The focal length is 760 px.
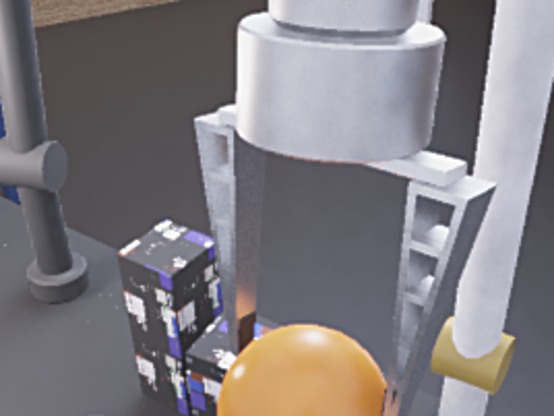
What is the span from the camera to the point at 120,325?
3.077ft

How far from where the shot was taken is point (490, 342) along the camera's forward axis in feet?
2.080

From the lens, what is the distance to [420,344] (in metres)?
0.296

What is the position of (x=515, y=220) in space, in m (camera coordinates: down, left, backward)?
(0.010, -0.174, -0.561)

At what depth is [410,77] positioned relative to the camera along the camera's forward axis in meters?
0.270

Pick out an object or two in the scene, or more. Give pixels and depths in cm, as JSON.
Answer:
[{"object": "box", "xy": [170, 307], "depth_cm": 72.6}]

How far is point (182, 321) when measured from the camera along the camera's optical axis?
74.3cm

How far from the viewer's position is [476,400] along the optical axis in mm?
673

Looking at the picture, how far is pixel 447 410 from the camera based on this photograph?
0.692 metres

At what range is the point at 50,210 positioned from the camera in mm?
928

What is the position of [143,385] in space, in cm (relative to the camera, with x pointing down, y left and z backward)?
(19.7, 14.8, -82.7)
